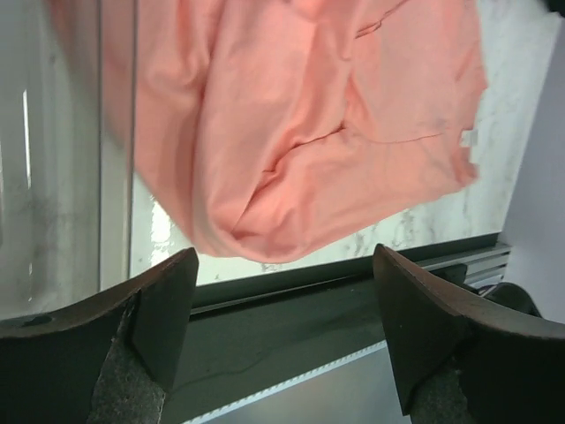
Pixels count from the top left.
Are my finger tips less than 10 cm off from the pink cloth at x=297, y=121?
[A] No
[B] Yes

A

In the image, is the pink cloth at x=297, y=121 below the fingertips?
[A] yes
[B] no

B

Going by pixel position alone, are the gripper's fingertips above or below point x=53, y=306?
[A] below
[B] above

B

